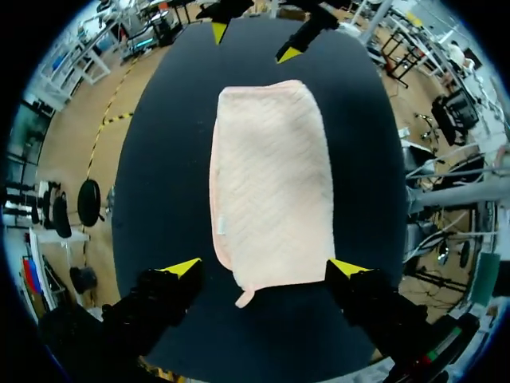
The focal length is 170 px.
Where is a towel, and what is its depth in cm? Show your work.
Pixel: (271, 183)
Edge pixels: (210, 198), (332, 188)
Apparent size = √((332 - 210)² + (198 - 188)²) = 122 px
True size ≈ 19.9 cm
Depth = focal length · true size / apparent size = 170 · 19.9 / 122 = 27.7 cm
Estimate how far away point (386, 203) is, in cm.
28.8
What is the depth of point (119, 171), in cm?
27.1
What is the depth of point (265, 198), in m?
0.251
